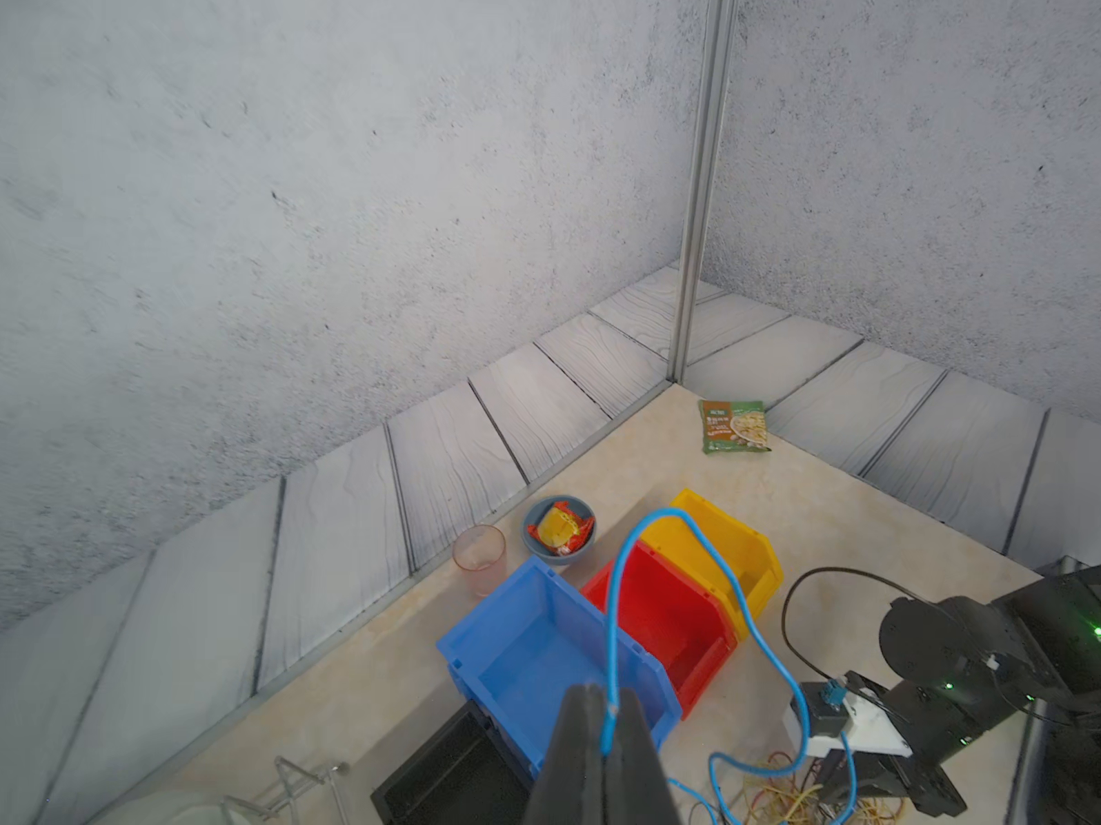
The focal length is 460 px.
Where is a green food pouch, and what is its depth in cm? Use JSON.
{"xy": [732, 421], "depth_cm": 90.9}
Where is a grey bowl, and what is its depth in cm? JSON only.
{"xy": [539, 507], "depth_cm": 73.6}
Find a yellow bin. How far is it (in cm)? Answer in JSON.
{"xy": [746, 551], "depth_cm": 66.6}
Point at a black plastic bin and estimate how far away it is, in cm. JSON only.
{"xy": [461, 780], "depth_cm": 51.2}
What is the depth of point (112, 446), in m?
0.36
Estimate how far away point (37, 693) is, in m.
0.38
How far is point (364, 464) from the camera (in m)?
0.55
